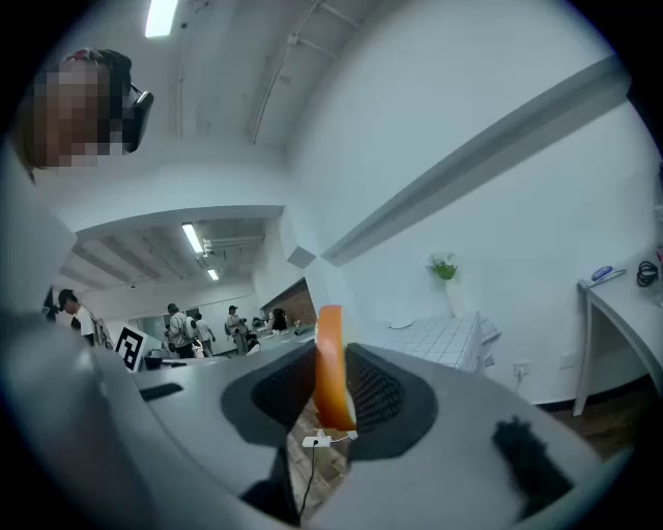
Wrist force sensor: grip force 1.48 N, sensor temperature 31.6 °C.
Operator: What distance is the spot at [262, 266] from the camera at in centimeters? Answer in a sentence.
Robot: The distance between the camera and the spot at [262, 266] comes out to 404 centimeters.
Operator: How far apart, point to point, are the spot at [280, 231] and the spot at [262, 266] in centimeters? Answer in a sentence.
Robot: The spot at [280, 231] and the spot at [262, 266] are 262 centimeters apart.
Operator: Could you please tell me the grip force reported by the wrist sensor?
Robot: It is 1.48 N.
Operator: From this vantage point, how far off is the spot near [333, 367] in centimeters? Answer in a sentence.
Robot: The spot near [333, 367] lies at roughly 10 centimeters from the camera.
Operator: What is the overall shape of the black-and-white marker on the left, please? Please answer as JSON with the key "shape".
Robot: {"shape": "square"}
Operator: how far away is the spot at [266, 231] from the camera in this shot
Measure in centimeters. Answer in a sentence.
Robot: Relative to the camera, the spot at [266, 231] sits at a depth of 328 centimeters.
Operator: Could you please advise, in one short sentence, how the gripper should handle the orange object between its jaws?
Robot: Hold it gently but securely by its sides, and avoid squeezing too hard.
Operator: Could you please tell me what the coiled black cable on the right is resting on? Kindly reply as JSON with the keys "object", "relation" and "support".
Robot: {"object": "coiled black cable", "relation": "on", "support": "white table"}
